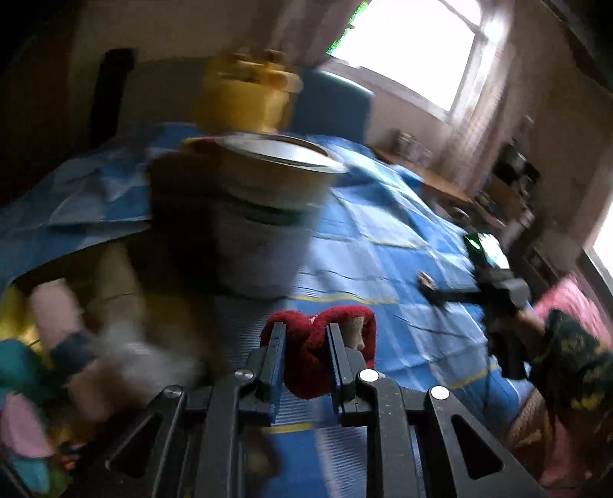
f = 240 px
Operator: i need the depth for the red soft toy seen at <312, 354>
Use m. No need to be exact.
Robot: Estimated at 0.12 m.
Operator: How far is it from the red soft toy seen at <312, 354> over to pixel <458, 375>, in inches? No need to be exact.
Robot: Close to 11 in.
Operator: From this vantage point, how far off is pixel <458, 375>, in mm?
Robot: Approximately 251 mm.
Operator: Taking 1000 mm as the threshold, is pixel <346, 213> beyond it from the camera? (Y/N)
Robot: N
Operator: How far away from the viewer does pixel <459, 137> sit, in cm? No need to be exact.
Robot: I'd estimate 122 cm.
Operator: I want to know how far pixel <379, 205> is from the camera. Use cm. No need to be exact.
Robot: That's 59 cm.
